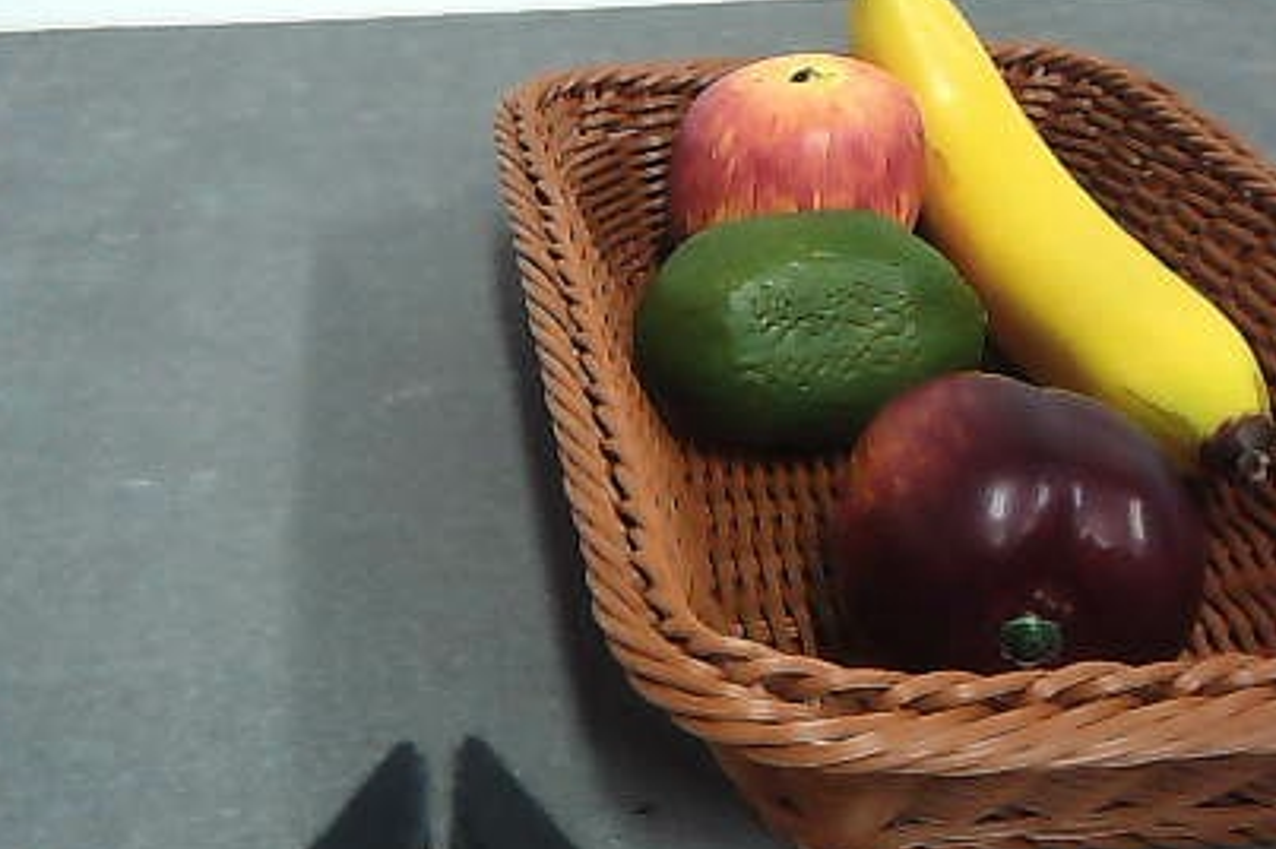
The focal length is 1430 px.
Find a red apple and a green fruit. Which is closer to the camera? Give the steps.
Red apple: pixel (802, 128), depth: about 37.1 cm
Green fruit: pixel (780, 324), depth: about 32.7 cm
Compare the depths: 32.7 < 37.1
Answer: green fruit
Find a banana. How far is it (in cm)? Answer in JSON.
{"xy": [1084, 302], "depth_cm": 34.2}
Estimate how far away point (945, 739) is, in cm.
20.8
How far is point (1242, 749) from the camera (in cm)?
20.6
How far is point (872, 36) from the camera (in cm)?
41.1
